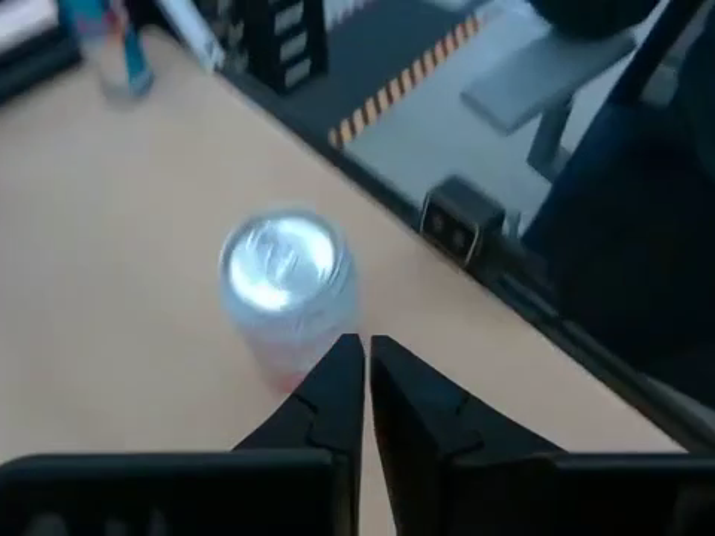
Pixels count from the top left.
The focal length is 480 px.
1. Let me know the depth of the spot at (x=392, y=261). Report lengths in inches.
14.3 in
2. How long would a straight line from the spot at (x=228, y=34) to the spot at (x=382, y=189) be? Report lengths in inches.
13.5 in
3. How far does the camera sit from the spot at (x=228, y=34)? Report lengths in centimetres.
58.2 cm
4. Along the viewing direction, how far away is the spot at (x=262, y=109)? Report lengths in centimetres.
45.8 cm
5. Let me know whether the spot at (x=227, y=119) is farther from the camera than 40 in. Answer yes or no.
no
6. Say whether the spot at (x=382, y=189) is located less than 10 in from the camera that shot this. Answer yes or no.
no
